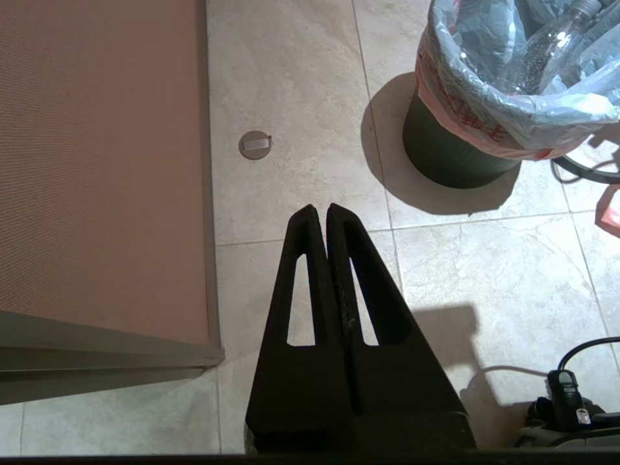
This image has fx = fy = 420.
| Euclidean distance the point at (x=389, y=179) to the bin at (x=449, y=152) | 123 mm |
| the point at (x=372, y=118) / the point at (x=123, y=302) distance | 625 mm |
| viewer distance to the bin at (x=449, y=152) | 674 mm |
| distance from camera to the point at (x=449, y=163) | 701 mm |
| nearest to cam (the point at (x=372, y=118)|the point at (x=123, y=302)) | the point at (x=123, y=302) |
